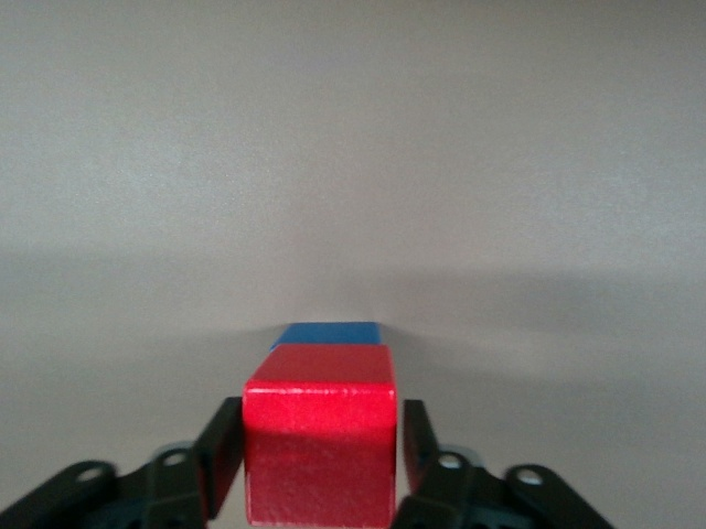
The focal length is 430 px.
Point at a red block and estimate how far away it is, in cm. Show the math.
Pixel: (320, 402)
Edge pixels: (247, 434), (395, 436)
Span in the image = sqrt((395 - 247)^2 + (436 - 434)^2) = 148 px
Physical span ≈ 4.9 cm
Depth = focal length * physical span / span in the image = 430 * 4.9 / 148 = 14.2 cm
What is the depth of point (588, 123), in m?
0.222
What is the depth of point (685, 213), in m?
0.225
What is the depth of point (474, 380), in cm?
23.4
